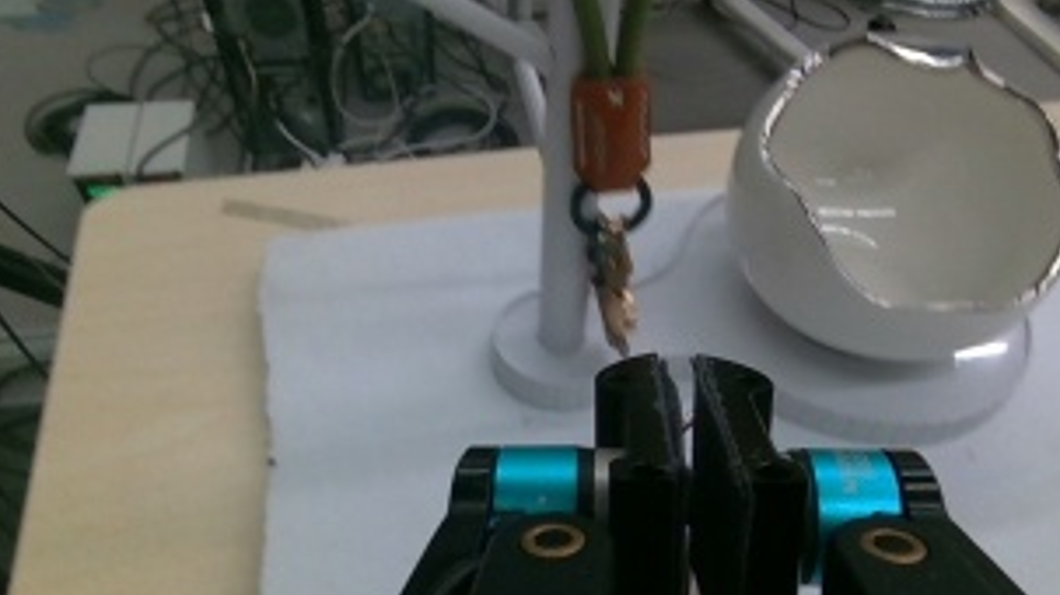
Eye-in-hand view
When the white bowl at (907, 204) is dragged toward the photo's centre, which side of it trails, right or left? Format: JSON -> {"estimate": "right"}
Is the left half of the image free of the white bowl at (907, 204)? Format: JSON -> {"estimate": "yes"}
